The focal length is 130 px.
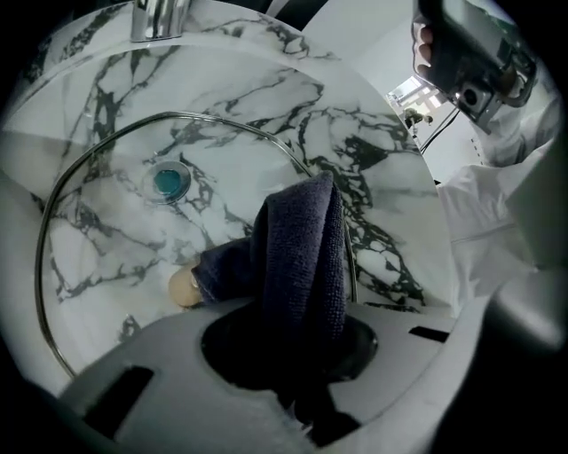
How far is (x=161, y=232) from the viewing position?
0.11 metres

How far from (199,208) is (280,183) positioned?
0.12 metres

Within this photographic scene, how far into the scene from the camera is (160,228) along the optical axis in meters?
0.11

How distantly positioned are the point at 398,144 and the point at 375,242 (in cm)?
12.1

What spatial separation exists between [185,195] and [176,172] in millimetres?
36

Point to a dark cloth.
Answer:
(302, 252)

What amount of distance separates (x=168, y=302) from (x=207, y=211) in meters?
0.11

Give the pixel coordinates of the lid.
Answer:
(115,235)

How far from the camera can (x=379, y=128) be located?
10.7 centimetres

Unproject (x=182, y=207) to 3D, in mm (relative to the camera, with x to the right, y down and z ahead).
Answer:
(-114, -21, 129)

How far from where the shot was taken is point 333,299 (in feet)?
0.22

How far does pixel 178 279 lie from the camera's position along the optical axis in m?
0.11

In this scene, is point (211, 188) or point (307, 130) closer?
point (211, 188)

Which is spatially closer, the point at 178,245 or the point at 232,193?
the point at 178,245

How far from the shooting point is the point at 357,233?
0.17 meters

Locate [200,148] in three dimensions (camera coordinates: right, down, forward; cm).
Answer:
(-11.3, -10.5, 14.8)

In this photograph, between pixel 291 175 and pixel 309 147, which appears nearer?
pixel 309 147

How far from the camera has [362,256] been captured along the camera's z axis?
178 millimetres

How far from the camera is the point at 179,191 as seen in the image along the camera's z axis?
131 mm
